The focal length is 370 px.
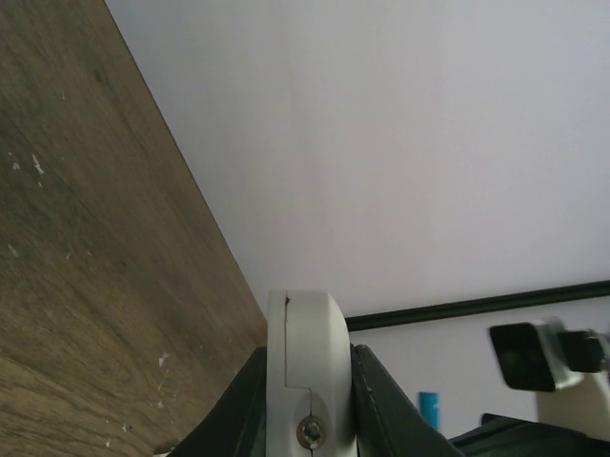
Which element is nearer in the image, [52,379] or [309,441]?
[309,441]

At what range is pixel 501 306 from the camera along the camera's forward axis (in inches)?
37.49

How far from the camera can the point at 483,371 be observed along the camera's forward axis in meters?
0.859

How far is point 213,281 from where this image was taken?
60.2 centimetres

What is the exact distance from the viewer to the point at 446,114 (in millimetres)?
581

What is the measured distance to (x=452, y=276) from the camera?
2.919 feet

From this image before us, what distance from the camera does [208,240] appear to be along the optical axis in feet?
1.996

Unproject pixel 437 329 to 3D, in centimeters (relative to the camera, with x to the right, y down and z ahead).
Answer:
(32.9, 25.1, 95.0)

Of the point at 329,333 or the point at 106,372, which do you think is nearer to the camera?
the point at 329,333

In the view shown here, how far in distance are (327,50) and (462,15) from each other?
0.588 ft

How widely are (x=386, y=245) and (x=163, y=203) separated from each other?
0.477 metres

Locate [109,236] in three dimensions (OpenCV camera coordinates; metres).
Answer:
(-0.188, 0.004, 0.349)

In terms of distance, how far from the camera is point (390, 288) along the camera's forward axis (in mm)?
910

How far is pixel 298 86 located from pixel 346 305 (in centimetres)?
58.2

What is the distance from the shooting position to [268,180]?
651 mm

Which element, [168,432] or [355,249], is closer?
[168,432]

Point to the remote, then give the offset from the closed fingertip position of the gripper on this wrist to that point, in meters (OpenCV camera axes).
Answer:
(308,362), offset (-0.001, -0.007, -0.016)

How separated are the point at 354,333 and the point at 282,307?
3.083ft
